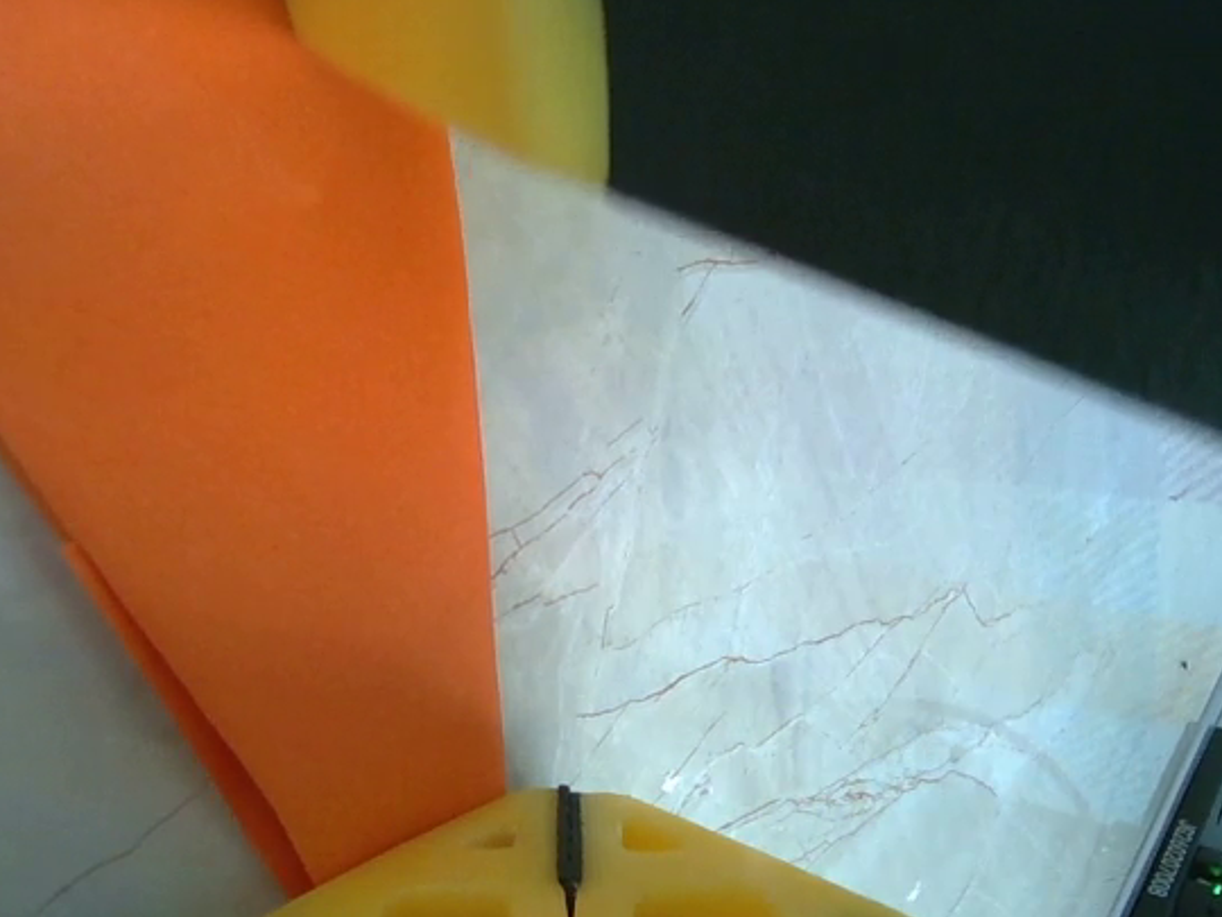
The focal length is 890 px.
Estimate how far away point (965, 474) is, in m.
0.17
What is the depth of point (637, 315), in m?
0.10
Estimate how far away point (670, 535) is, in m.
0.11
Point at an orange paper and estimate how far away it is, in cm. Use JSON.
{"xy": [173, 250], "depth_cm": 6.2}
